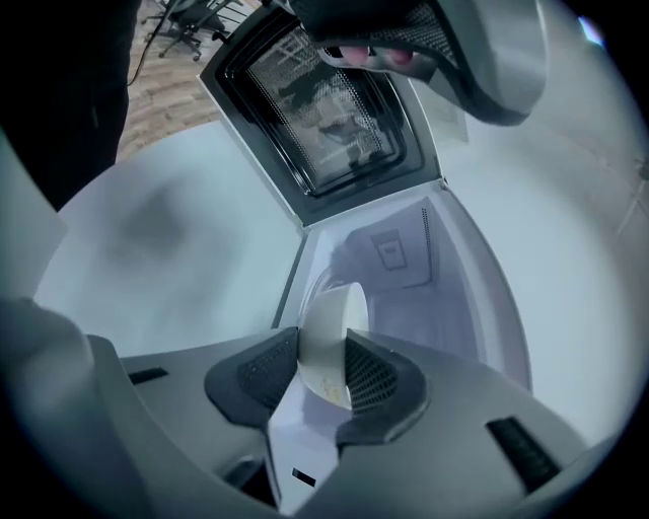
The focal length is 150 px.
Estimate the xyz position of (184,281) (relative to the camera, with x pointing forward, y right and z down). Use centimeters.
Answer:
(11.8, -13.5, 2.4)

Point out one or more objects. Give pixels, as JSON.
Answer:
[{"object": "door", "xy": [326, 110]}, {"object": "plate", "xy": [330, 341]}]

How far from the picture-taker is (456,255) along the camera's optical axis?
0.395 feet

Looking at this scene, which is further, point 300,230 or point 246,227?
point 300,230

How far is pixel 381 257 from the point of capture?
0.339 meters

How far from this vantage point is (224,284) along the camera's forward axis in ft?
0.507

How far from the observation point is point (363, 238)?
0.287 metres

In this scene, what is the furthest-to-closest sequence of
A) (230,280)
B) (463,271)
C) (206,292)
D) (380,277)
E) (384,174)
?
(380,277) → (384,174) → (230,280) → (206,292) → (463,271)

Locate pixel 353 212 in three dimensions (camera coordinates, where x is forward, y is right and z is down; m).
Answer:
(0.237, 0.048, -0.070)

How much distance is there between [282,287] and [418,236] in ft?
0.814

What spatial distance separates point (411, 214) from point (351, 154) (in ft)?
0.404

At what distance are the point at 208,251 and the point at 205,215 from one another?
4.3 cm

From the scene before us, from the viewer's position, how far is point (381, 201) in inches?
8.36

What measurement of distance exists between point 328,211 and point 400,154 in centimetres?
13.7

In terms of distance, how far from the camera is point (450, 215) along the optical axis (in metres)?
0.139

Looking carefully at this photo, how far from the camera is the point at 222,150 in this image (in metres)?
0.172

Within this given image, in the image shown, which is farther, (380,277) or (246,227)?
(380,277)

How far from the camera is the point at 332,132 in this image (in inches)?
6.93
